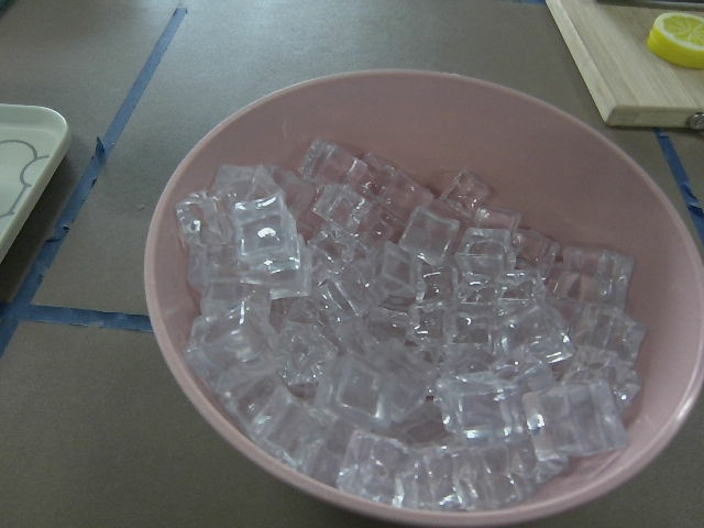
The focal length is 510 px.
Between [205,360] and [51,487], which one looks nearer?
[205,360]

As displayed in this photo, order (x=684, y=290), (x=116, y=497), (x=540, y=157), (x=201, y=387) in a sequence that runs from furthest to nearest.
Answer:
(x=540, y=157), (x=116, y=497), (x=684, y=290), (x=201, y=387)

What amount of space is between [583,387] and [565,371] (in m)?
0.024

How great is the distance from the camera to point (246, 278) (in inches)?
7.90

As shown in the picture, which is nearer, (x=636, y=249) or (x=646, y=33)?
(x=636, y=249)

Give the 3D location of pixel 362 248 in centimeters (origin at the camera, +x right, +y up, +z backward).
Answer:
(0.5, 0.9, -23.8)

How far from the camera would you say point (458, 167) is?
0.269m

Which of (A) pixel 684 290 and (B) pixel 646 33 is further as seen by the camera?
(B) pixel 646 33

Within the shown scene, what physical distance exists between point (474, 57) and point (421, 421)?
34.4 centimetres

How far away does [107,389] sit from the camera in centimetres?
24.8

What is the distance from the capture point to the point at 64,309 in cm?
27.3

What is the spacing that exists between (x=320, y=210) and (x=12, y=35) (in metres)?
0.368

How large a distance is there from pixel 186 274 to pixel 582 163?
18.2 cm

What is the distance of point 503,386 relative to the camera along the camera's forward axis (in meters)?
0.192

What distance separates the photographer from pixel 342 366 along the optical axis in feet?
0.667

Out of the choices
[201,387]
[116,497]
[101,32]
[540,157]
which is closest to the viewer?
[201,387]

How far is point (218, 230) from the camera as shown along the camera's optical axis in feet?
0.670

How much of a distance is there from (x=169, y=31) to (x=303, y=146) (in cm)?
27.5

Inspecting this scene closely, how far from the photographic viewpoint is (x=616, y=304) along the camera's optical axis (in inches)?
8.78

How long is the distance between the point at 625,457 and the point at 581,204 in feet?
0.413

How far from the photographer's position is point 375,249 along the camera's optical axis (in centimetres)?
24.6

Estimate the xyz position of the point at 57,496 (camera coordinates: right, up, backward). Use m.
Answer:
(-0.127, -0.099, -0.219)

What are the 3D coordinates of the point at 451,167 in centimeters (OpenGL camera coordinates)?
(5.2, 5.2, -27.0)
